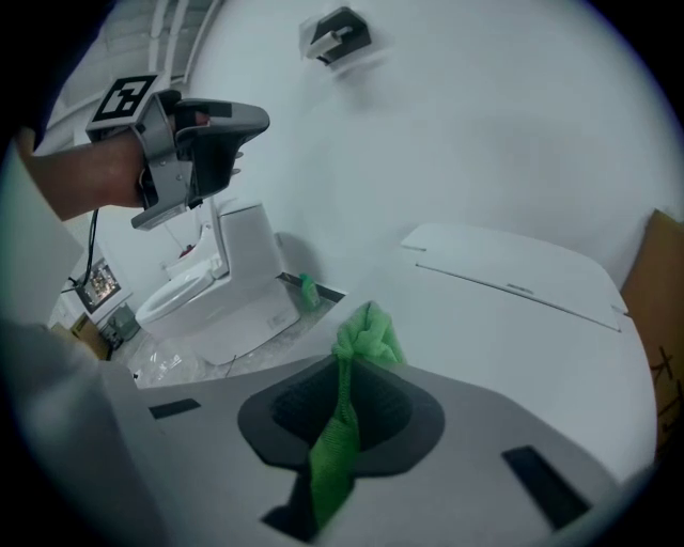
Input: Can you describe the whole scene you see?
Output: I'm in a white-walled room, with a green cloth held in the gripper in front of me and a large, smooth white surface with a lid just beyond it. A white toilet stands on the left with a green bottle on the floor beside it, and a person's arm reaches in with a grey device on the hand that carries a black-and-white marker. There is cardboard at the right edge, and a dark fixture is mounted high on the wall.
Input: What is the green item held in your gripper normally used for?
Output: Wiping and cleaning surfaces.
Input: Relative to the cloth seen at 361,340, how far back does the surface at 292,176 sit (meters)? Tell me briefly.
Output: My estimate is 0.550 m.
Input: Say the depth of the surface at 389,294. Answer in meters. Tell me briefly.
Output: It's 0.184 m away.
